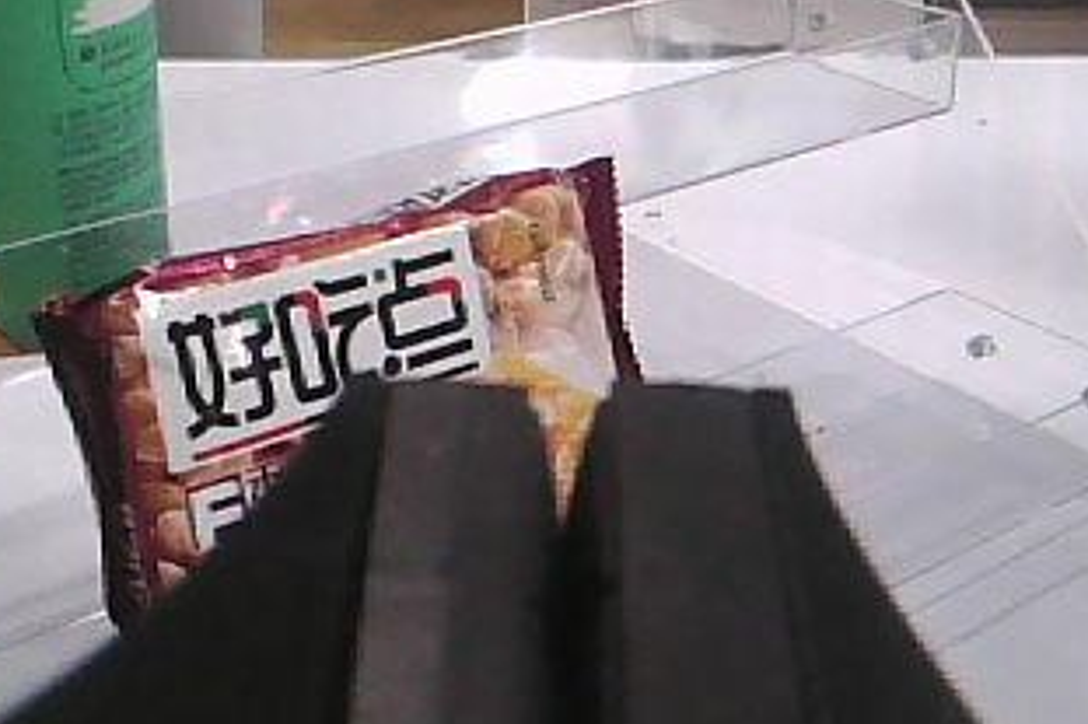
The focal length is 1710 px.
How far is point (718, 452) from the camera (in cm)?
10.3
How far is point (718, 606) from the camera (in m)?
0.087
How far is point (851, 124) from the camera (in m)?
0.526
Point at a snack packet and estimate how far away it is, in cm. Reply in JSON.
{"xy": [197, 365], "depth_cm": 34.9}
